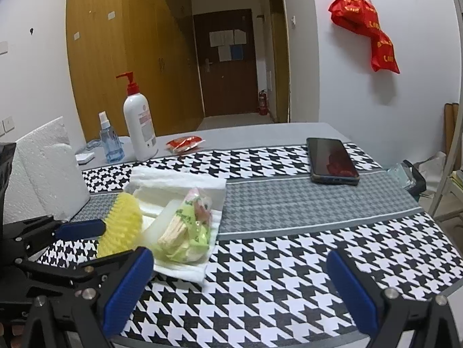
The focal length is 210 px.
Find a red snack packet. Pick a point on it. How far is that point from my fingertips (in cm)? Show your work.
Where the fingertips would meet: at (241, 246), depth ≈ 12.9 cm
Red snack packet: at (181, 144), depth ≈ 41.9 cm
Ahead = object depth - fingertip depth = 41.9 - 12.9 = 29.0 cm
Right of the fingertips ≈ -12.3 cm
Down from the fingertips ≈ -12.7 cm
Total distance = √(ahead² + right² + down²) = √(29.0² + (-12.3)² + (-12.7)²) = 34.0 cm
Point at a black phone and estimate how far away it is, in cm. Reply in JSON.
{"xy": [332, 166], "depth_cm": 30.6}
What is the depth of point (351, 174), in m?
0.28
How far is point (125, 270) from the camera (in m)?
0.08
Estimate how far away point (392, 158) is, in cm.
136.9
